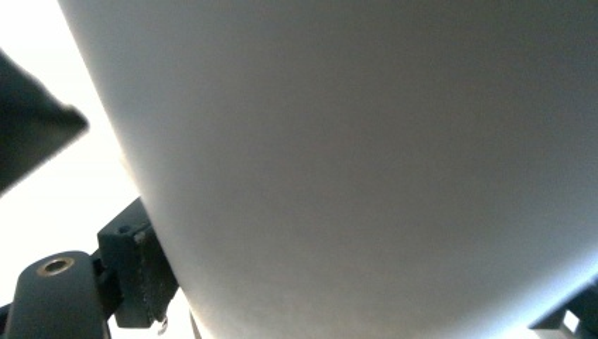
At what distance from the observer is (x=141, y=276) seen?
69 mm

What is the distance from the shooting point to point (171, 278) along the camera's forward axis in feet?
0.26

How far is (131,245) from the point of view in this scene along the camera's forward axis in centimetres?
6.5
